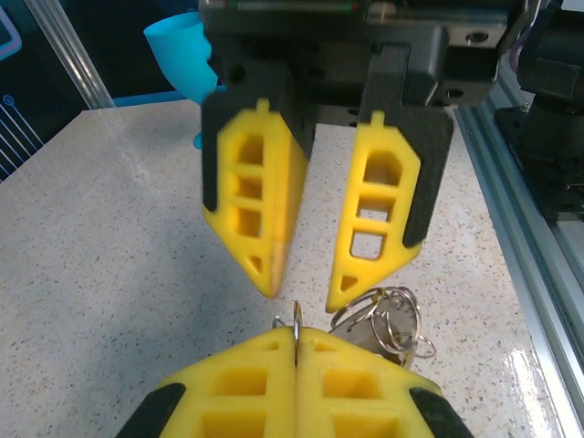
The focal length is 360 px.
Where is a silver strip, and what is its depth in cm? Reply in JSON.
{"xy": [51, 18], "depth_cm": 65.5}
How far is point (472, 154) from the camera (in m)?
0.419
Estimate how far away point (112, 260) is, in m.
0.394
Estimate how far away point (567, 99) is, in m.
0.307
